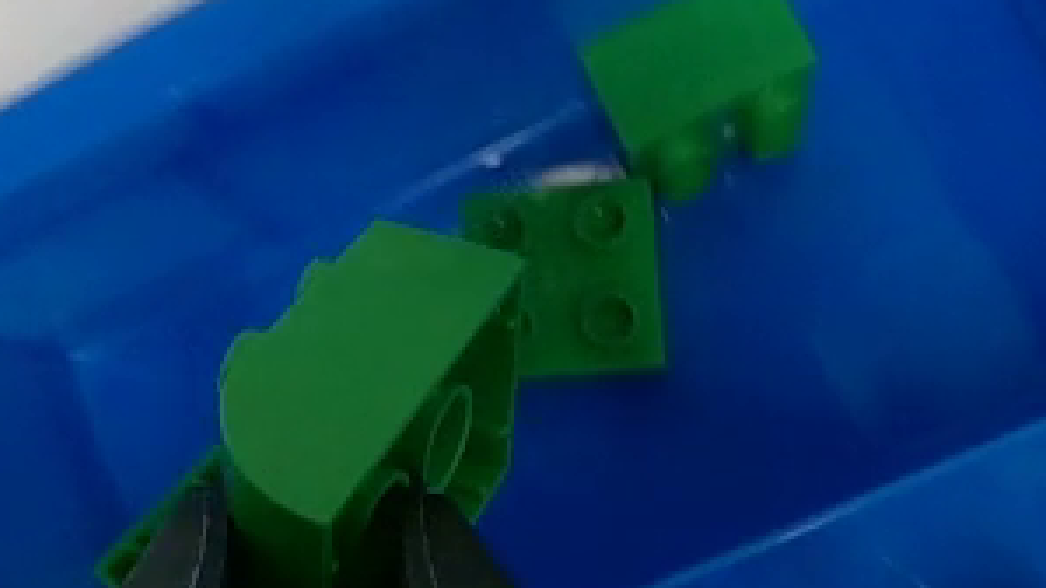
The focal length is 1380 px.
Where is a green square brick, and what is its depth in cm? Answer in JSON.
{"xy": [585, 243], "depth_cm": 22.0}
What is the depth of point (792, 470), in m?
0.228
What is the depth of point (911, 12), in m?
0.233
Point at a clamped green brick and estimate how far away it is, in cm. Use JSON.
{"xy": [376, 390], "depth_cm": 13.3}
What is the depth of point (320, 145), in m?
0.213
